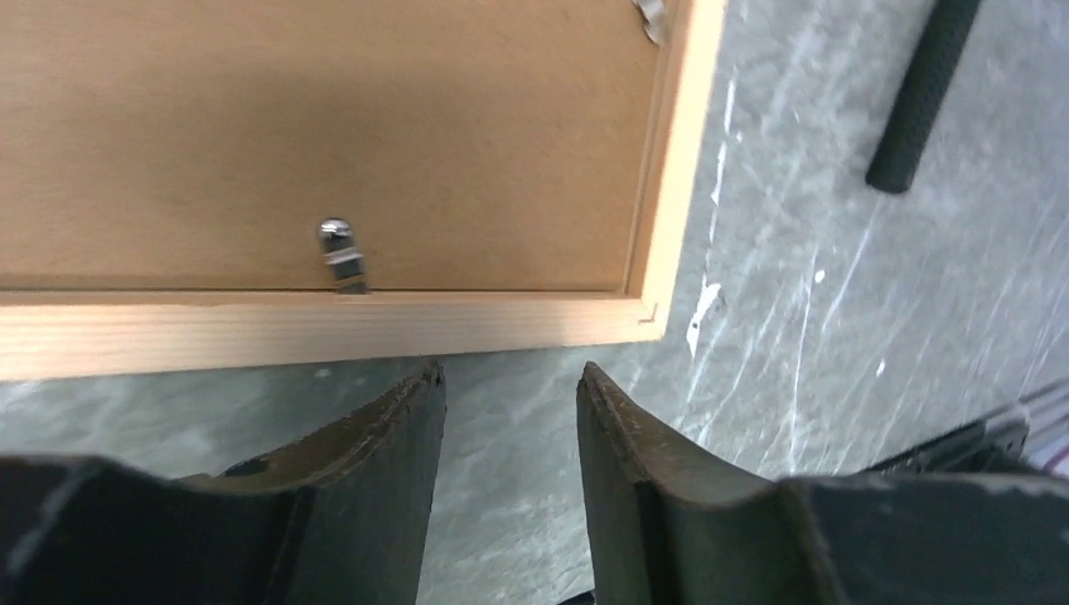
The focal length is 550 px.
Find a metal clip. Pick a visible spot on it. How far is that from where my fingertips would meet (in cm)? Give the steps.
Where the fingertips would meet: pixel (510, 370), depth ≈ 14.9 cm
Metal clip: pixel (343, 257), depth ≈ 13.5 cm
Forward = object depth − fingertip depth = 13.5 − 14.9 = -1.4 cm
Right of the fingertips ≈ -4.1 cm
Down from the fingertips ≈ -2.9 cm
Distance = √(forward² + right² + down²) = √((-1.4)² + (-4.1)² + (-2.9)²) = 5.2 cm
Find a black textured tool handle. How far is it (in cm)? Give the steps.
Position in the image: (925, 82)
Edge pixels: (901, 84), (942, 100)
Span in the image = √((942 − 901)² + (100 − 84)²) = 44 px
Real span ≈ 2.0 cm
Distance = focal length × real span / span in the image = 550 × 2.0 / 44 = 25.0 cm
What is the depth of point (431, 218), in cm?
14.5
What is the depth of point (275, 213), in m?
0.125
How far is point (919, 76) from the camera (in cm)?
25.6
